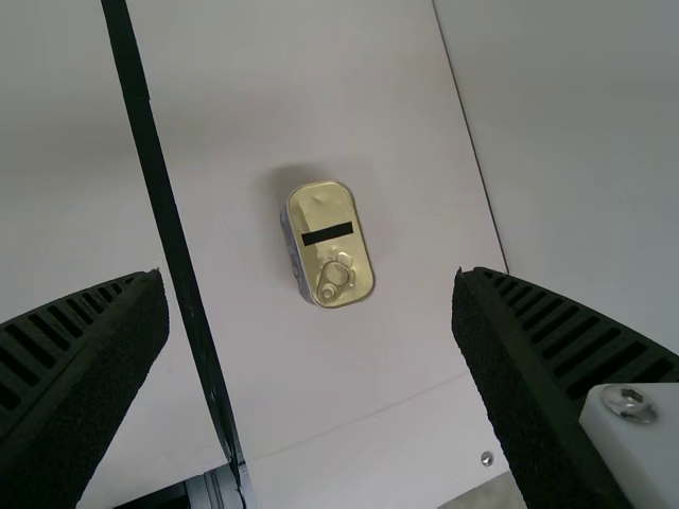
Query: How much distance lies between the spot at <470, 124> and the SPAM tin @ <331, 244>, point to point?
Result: Roughly 0.221 metres
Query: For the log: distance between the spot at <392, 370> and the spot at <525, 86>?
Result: Roughly 0.282 metres
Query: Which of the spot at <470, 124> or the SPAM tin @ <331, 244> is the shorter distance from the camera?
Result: The SPAM tin @ <331, 244>
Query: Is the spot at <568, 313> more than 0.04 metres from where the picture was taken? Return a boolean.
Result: True
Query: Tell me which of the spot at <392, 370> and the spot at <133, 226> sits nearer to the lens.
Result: The spot at <133, 226>
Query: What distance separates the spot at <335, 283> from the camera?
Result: Roughly 0.330 metres
